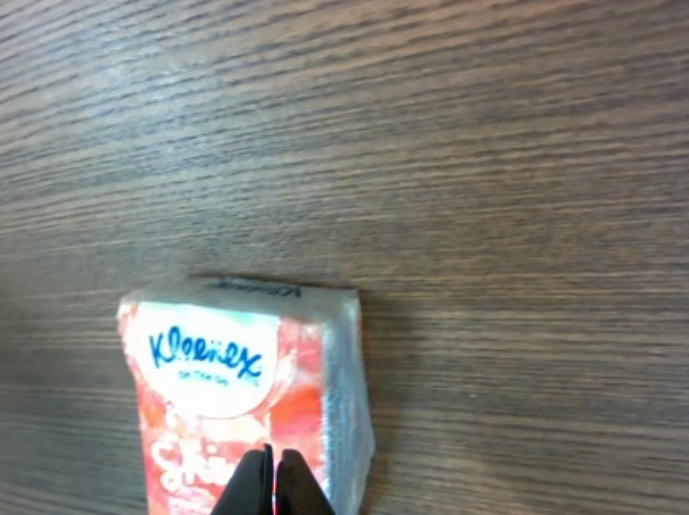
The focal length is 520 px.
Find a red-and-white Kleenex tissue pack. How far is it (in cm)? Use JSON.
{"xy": [241, 347], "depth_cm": 11.0}
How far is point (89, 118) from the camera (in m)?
0.145
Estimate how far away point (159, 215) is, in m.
0.143
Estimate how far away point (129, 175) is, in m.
0.144
